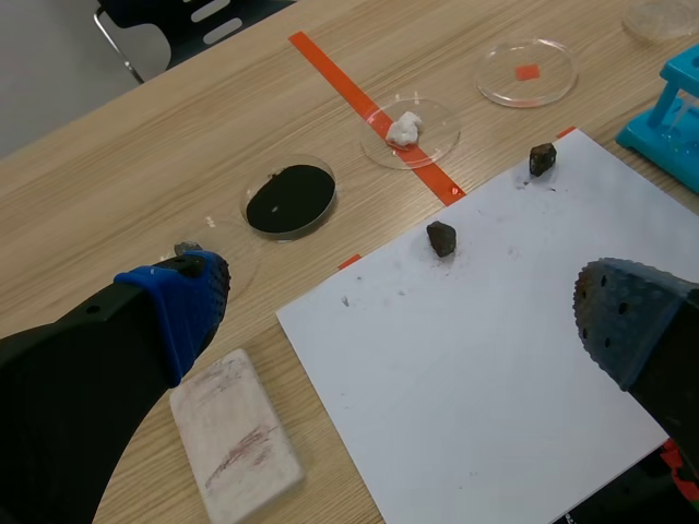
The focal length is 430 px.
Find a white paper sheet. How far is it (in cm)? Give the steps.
Pixel: (492, 361)
Edge pixels: (443, 211), (610, 479)
Apparent span = sqrt((610 - 443)**2 + (479 - 211)**2) = 316 px
Physical span ~ 21.2 cm
Distance from the camera = focal length * physical span / apparent span = 430 * 21.2 / 316 = 28.8 cm
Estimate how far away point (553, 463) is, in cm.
25.0
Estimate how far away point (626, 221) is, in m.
0.317
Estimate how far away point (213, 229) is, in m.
0.392
